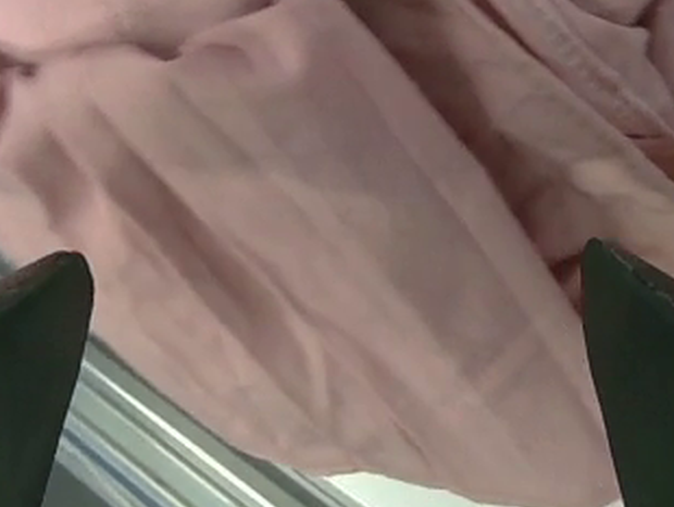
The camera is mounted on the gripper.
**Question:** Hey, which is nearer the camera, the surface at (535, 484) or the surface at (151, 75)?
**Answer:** The surface at (151, 75)

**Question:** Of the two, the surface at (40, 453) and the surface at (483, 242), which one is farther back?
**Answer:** The surface at (483, 242)

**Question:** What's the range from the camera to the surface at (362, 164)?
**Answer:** About 0.173 m

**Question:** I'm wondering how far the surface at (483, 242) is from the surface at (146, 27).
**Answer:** About 0.084 m

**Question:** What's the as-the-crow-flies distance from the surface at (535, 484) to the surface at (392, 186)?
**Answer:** About 0.099 m

